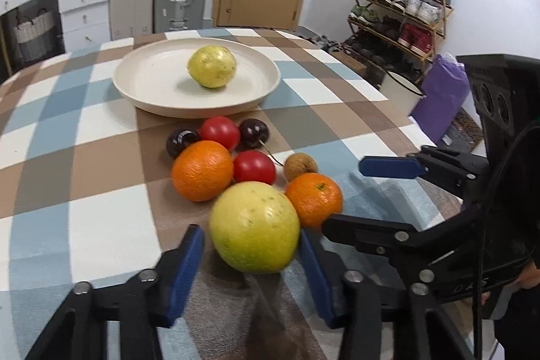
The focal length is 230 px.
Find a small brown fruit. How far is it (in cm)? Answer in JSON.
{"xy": [299, 166], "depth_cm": 16.9}
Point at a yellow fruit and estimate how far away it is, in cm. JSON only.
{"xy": [211, 66], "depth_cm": 21.9}
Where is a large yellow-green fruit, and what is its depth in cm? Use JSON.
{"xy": [255, 227], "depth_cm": 10.5}
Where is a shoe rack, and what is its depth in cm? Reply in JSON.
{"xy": [397, 8], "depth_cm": 91.6}
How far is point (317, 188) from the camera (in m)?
0.144
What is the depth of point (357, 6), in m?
1.211
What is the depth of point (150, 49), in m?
0.271
